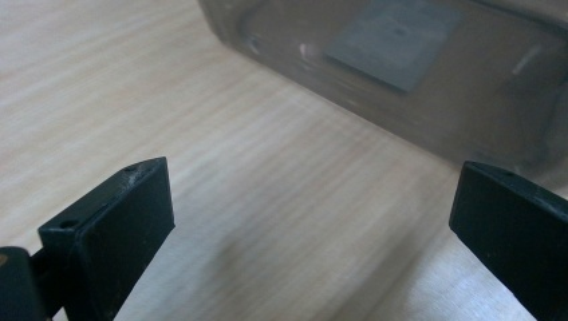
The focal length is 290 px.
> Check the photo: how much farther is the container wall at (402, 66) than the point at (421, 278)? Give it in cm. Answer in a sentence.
It's 4.9 centimeters farther away.
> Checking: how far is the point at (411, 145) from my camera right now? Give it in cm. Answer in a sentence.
Its depth is about 13.4 centimeters.
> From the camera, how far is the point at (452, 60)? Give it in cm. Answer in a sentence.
I'd estimate 15.7 centimeters.
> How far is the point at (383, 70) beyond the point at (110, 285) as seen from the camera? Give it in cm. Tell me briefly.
Estimated 9.4 centimeters.
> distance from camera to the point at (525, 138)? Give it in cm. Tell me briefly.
Roughly 13.3 centimeters from the viewpoint.
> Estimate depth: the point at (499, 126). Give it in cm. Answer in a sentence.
I'd estimate 13.6 centimeters.
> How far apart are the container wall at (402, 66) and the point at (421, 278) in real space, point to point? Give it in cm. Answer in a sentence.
I get 10.8 centimeters.
